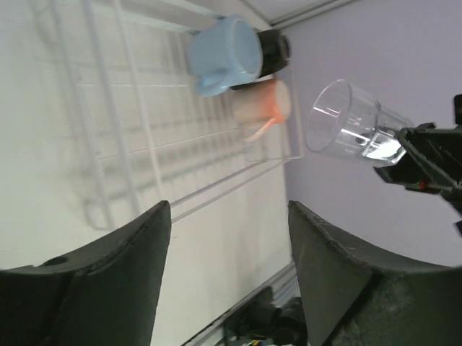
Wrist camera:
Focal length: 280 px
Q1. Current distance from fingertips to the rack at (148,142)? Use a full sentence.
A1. The rack at (148,142) sits 12.2 in from the gripper's fingertips.

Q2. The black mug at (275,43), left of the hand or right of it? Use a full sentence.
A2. Measured against the claw, the black mug at (275,43) lies right.

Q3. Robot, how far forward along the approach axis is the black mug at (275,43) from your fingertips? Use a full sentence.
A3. The along-axis distance from the fingertips to the black mug at (275,43) works out to 15.6 in.

